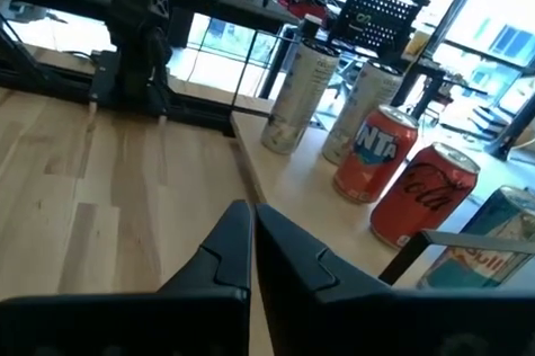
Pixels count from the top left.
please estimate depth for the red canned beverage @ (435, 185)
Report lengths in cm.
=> I'd say 37.5 centimeters.
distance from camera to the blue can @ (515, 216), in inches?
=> Its depth is about 11.8 inches.
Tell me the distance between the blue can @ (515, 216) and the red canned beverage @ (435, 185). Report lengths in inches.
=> Around 3.2 inches.
